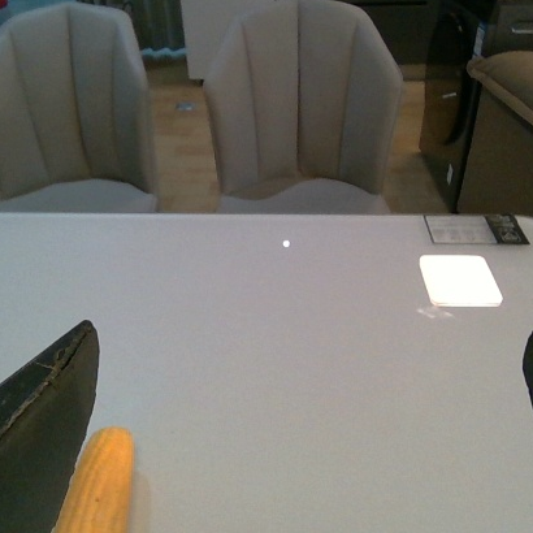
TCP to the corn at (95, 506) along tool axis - 14.9 cm
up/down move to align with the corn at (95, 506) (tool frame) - down: 29.9 cm
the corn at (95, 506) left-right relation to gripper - left
